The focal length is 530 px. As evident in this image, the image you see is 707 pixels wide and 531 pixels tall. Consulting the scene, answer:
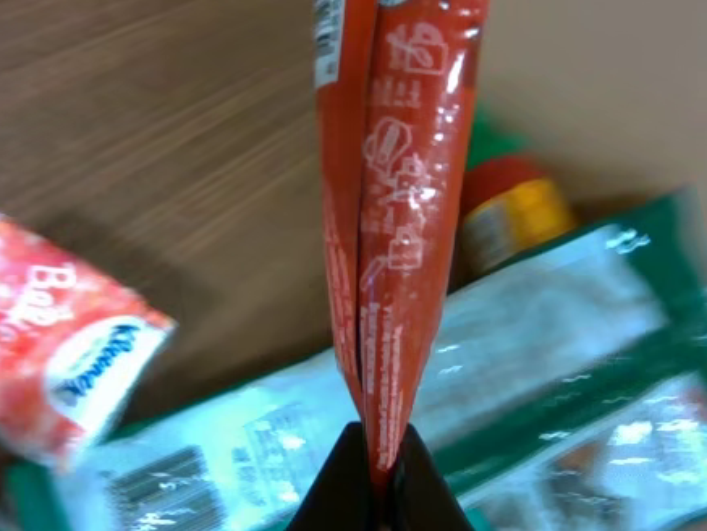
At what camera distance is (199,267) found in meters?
0.232

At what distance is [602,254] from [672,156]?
0.103 metres

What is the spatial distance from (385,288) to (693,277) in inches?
8.41

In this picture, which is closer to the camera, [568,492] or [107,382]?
[107,382]

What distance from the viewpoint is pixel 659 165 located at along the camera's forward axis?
291 mm

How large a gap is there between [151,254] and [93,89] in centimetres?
8.0

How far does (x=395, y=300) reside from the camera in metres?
0.073

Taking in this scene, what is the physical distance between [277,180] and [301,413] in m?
0.118

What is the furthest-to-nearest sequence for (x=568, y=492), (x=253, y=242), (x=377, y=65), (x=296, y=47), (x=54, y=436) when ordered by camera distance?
(x=296, y=47), (x=253, y=242), (x=568, y=492), (x=54, y=436), (x=377, y=65)

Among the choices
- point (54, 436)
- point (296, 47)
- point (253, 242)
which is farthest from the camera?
point (296, 47)

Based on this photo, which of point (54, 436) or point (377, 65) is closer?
point (377, 65)

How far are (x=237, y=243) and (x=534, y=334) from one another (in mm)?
137

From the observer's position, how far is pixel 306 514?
0.063 metres

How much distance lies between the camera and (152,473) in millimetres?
182

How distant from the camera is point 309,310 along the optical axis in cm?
24.7

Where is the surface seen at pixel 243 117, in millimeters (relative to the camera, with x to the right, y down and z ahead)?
(-55, -74, 265)

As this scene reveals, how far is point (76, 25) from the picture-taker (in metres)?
0.242

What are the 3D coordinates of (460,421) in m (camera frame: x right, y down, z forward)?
(0.042, 0.060, 0.202)

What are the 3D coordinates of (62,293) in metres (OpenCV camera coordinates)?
(-0.093, 0.009, 0.174)

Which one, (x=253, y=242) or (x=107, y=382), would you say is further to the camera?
(x=253, y=242)

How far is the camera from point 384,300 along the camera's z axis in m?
0.073

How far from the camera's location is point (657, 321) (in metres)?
0.220

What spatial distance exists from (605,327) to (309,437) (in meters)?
0.131
